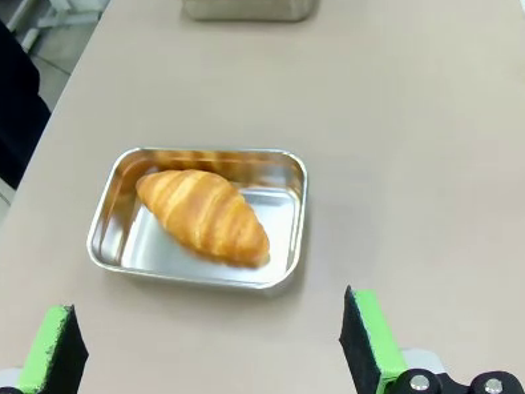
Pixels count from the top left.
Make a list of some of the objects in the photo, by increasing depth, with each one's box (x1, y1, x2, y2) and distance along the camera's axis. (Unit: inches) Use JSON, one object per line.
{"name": "golden croissant", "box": [137, 170, 270, 266], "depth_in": 16.5}
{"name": "silver metal tray", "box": [88, 148, 307, 293], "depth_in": 18.3}

